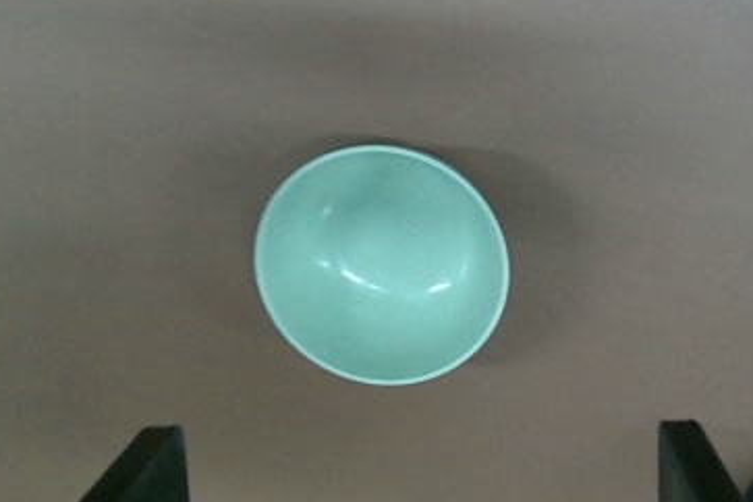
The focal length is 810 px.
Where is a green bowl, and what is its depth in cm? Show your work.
Location: (382, 260)
Edges: (292, 176), (469, 353)
Apparent size = sqrt((469 - 292)**2 + (353 - 176)**2) = 250 px
True size ~ 13.6 cm
Depth = focal length * true size / apparent size = 810 * 13.6 / 250 = 44.1 cm
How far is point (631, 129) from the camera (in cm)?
44.7
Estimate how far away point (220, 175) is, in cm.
47.5
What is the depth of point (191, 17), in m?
0.45
